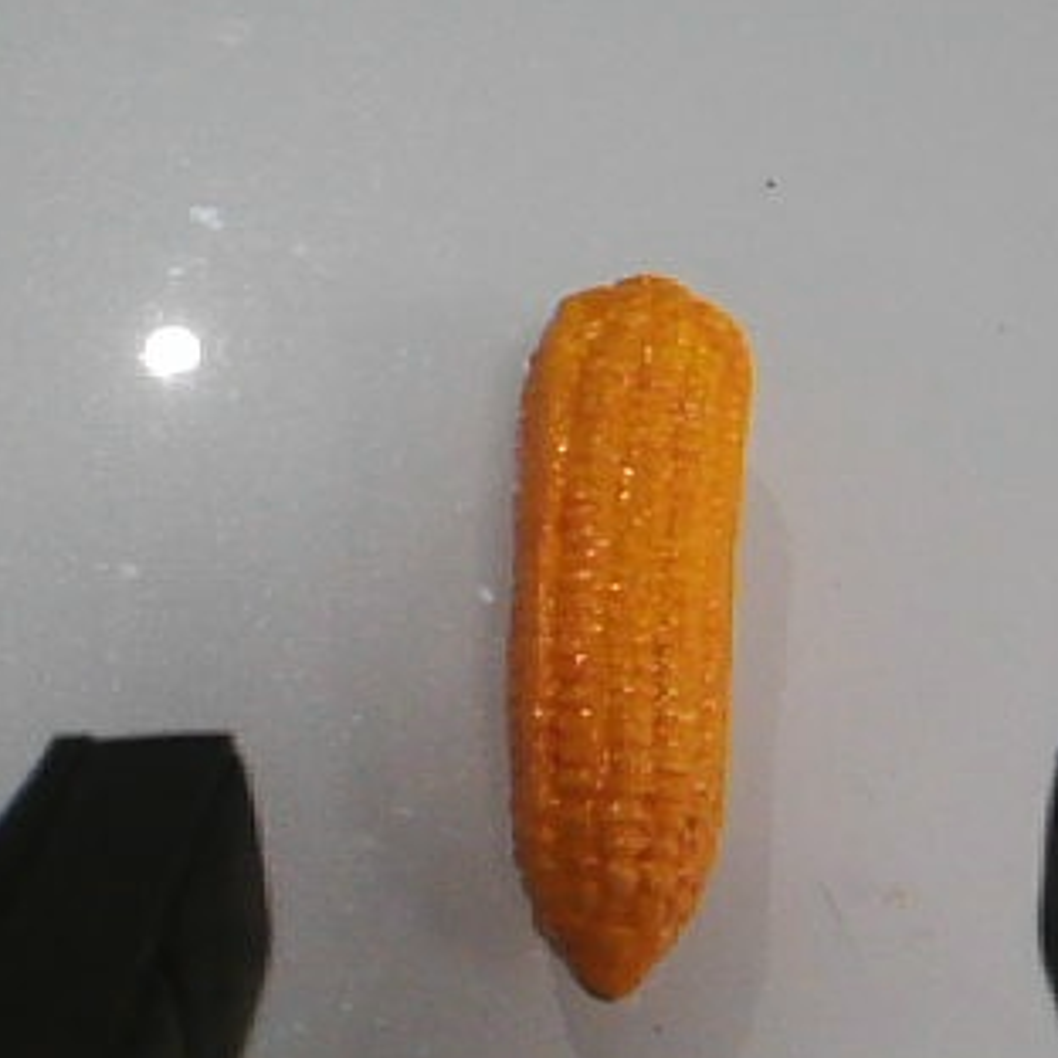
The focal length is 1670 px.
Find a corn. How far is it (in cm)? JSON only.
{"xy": [635, 412], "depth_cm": 31.4}
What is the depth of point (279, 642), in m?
0.333
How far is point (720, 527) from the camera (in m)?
0.312
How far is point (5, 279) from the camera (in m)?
0.371
